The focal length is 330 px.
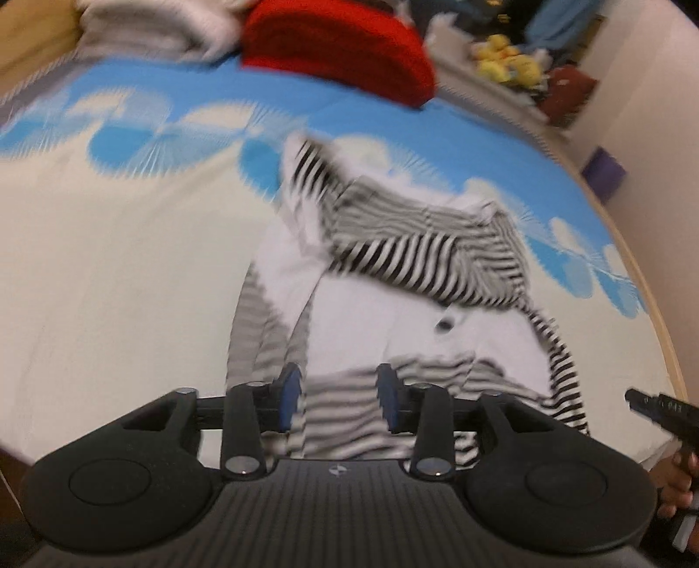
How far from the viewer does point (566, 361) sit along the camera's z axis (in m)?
0.39

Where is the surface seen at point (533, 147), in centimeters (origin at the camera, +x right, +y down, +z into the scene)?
(81.5, -61.6, 110.1)

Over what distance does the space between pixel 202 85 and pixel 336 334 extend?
26.34 inches

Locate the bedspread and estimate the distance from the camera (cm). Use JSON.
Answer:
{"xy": [109, 271], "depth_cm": 29.7}

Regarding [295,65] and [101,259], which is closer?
[101,259]

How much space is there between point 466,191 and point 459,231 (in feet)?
0.80

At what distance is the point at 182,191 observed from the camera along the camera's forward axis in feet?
1.29

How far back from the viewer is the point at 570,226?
766 millimetres

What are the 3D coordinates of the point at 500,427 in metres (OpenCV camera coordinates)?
(0.041, 0.035, 0.071)

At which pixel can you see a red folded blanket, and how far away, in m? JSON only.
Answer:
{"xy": [336, 47], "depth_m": 0.671}

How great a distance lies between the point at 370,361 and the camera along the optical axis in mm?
329

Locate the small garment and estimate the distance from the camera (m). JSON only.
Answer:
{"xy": [419, 279], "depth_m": 0.390}

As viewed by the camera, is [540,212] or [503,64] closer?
[540,212]

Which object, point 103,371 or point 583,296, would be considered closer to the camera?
point 103,371

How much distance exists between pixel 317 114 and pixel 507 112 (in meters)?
1.12

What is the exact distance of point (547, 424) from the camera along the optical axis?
0.07 meters

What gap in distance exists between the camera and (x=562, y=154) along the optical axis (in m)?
1.17

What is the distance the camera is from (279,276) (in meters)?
0.37

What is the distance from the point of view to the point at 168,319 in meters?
0.29

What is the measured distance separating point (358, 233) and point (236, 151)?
10.37 inches
